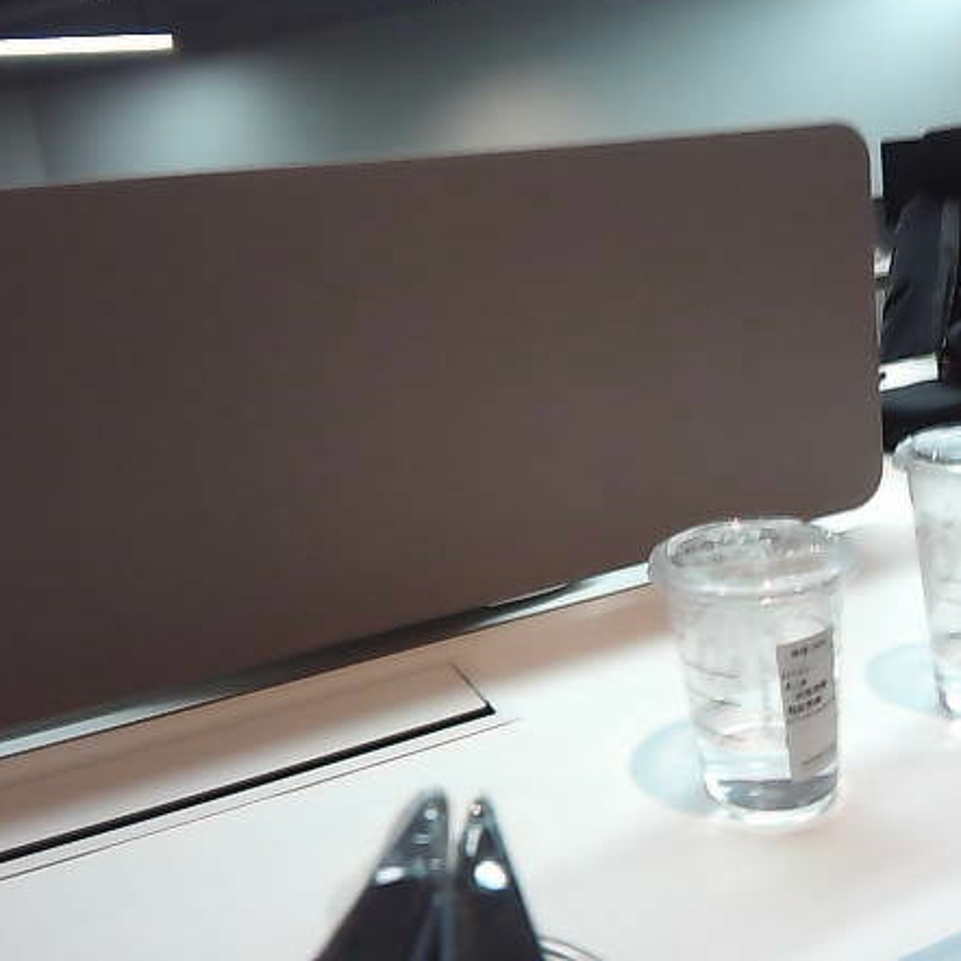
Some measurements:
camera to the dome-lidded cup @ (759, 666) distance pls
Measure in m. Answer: ~0.451 m
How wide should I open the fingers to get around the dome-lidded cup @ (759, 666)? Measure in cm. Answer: ~7.2 cm
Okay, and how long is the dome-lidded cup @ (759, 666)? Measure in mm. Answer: ~140 mm
